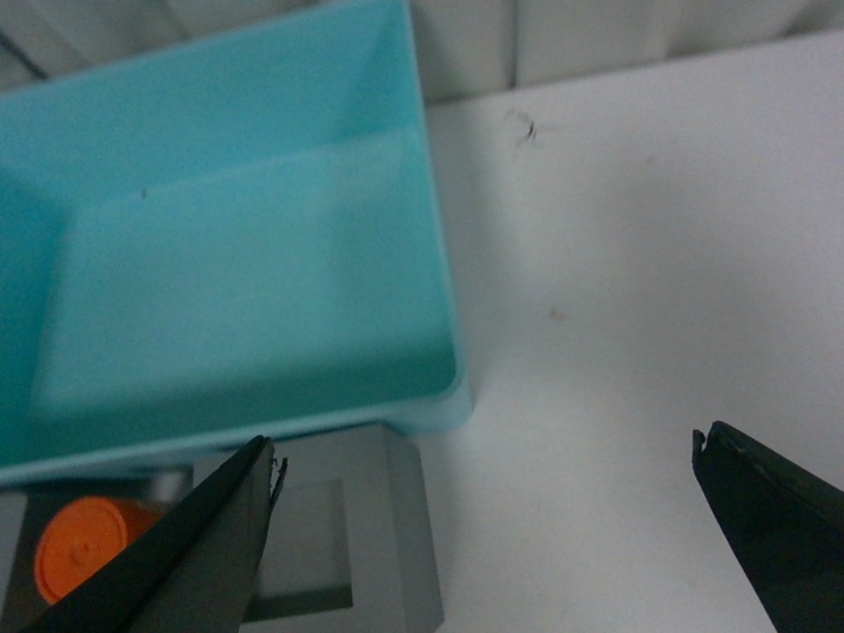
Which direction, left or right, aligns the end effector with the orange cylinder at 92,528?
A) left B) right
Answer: A
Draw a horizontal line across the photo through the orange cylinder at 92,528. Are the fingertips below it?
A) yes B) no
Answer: B
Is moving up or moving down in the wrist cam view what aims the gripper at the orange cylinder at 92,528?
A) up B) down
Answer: B
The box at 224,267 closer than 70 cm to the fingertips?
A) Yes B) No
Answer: A
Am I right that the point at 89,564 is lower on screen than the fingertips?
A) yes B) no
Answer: A
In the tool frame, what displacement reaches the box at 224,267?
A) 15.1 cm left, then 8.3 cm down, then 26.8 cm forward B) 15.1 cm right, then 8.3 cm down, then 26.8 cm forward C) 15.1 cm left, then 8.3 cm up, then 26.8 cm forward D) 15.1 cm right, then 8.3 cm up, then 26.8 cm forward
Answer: A
